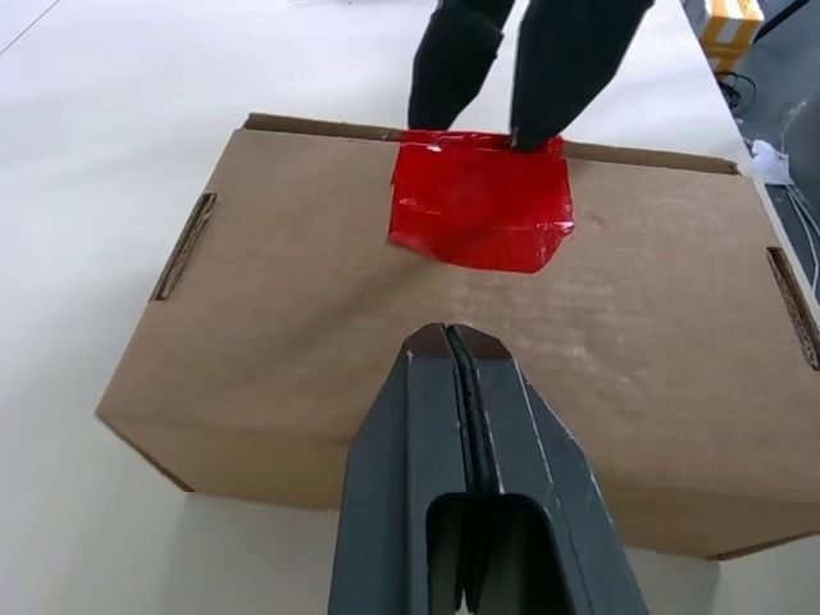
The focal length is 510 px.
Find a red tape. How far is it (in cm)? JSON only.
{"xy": [479, 204], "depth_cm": 12.7}
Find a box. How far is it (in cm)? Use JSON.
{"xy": [654, 333], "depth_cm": 10.6}
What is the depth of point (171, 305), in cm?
11.2
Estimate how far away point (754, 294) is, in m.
0.116
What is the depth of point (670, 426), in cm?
9.5
